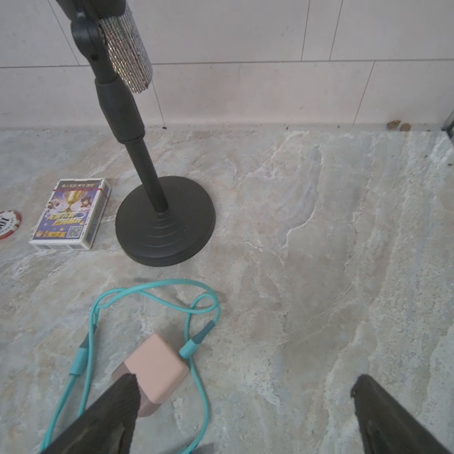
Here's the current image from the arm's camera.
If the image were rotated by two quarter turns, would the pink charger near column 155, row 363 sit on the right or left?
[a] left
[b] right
b
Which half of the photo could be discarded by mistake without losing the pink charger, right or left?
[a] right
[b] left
a
